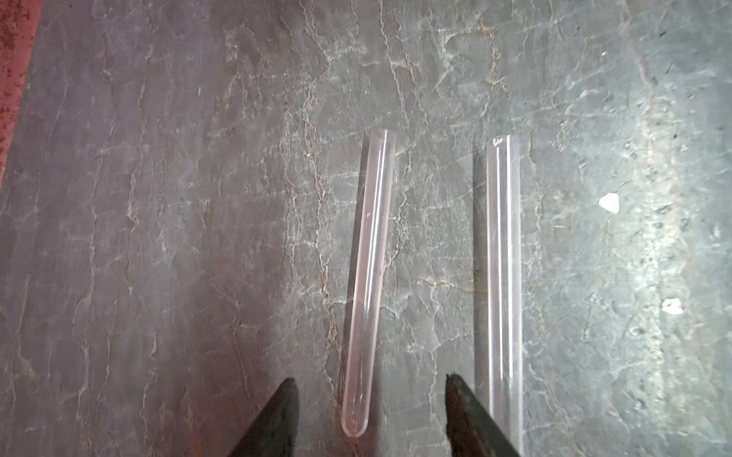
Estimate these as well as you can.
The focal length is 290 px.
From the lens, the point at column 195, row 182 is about 0.211 metres away.
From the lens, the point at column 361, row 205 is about 0.171 metres away.
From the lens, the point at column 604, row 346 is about 0.130 metres away.
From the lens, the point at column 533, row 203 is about 0.146 metres away.
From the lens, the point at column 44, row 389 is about 0.225 metres away.
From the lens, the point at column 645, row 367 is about 0.125 metres away.
